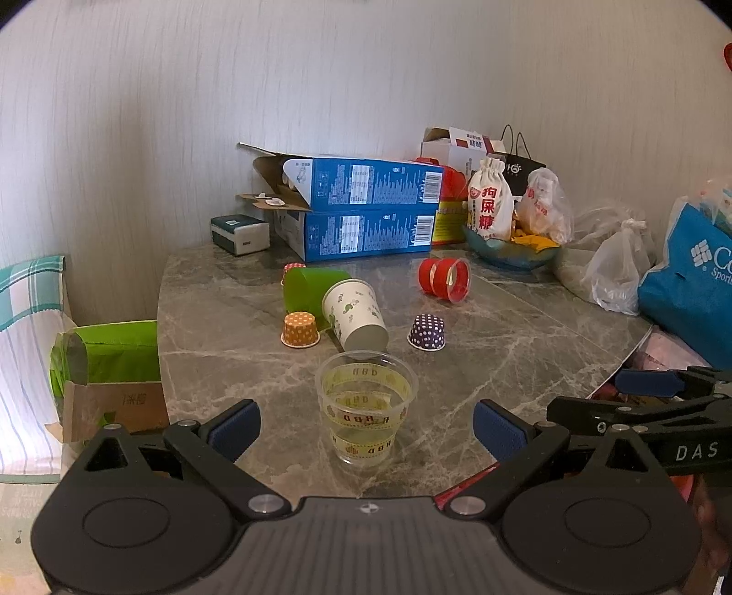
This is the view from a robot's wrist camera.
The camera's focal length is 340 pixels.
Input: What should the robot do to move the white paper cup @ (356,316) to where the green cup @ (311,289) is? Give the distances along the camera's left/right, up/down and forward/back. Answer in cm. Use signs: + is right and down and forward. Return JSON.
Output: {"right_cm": -5.8, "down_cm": -3.6, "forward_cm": 4.7}
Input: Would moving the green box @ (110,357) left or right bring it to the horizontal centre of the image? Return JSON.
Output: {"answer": "right"}
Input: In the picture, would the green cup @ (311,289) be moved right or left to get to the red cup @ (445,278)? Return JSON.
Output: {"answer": "right"}
